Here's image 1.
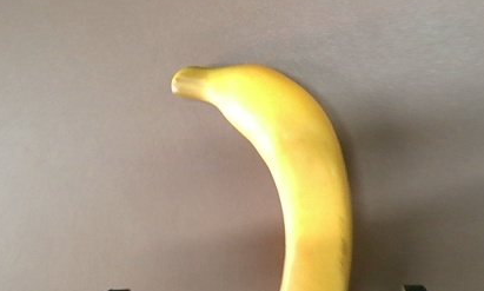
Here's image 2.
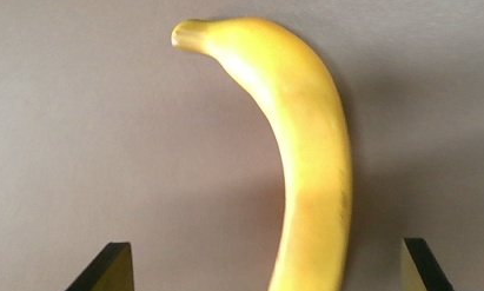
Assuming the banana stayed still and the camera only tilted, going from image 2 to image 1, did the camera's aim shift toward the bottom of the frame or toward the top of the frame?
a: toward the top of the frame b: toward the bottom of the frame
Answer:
a
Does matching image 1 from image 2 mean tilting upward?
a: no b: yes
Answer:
b
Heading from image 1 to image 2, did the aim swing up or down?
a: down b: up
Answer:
a
